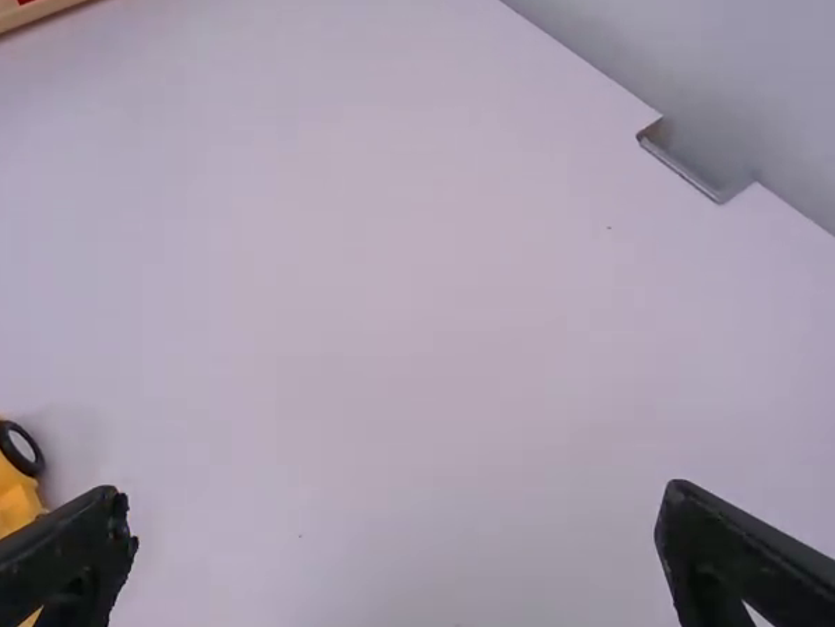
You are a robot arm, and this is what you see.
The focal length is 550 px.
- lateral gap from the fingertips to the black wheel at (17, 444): 6.2 in left
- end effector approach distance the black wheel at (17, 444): 4.3 in
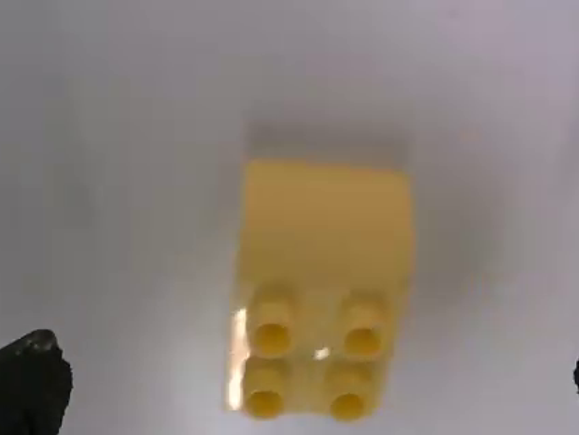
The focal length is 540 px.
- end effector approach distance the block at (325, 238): 0.3 in
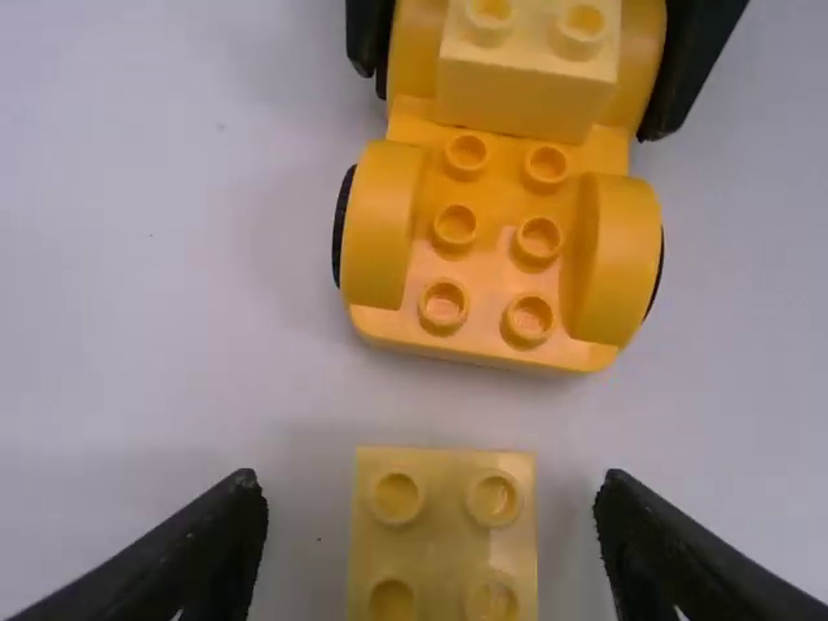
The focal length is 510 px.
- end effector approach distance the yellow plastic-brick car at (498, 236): 1.0 in
